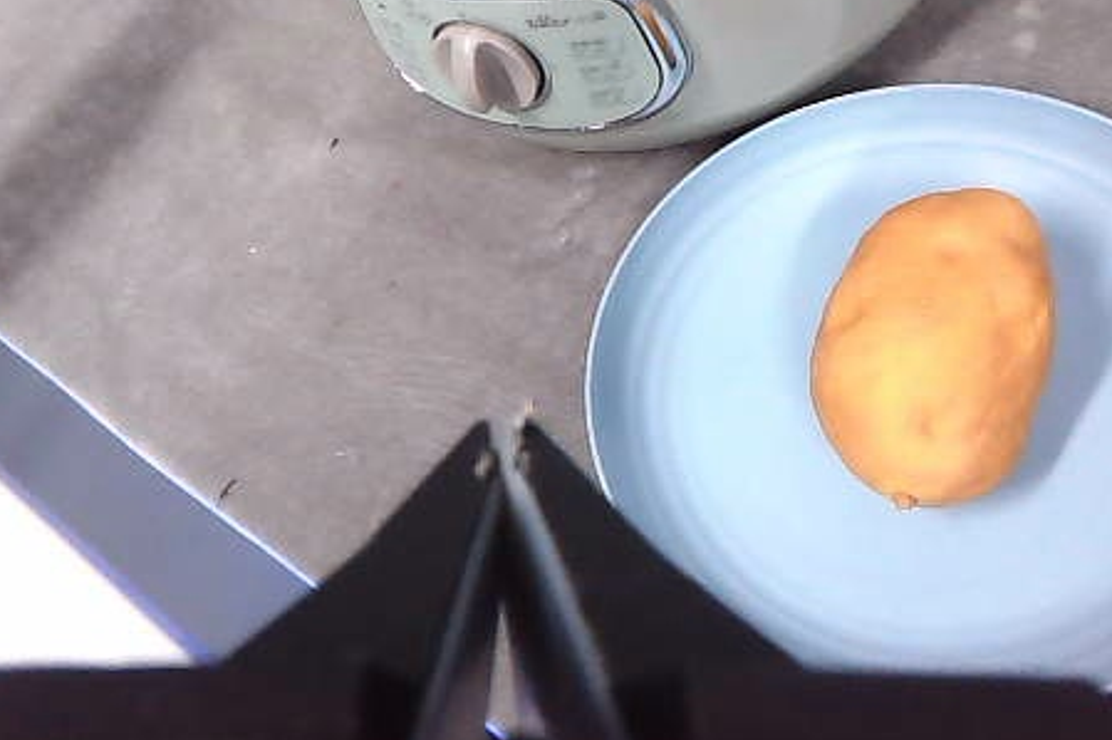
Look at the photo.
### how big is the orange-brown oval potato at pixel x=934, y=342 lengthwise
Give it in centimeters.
9.1 cm.

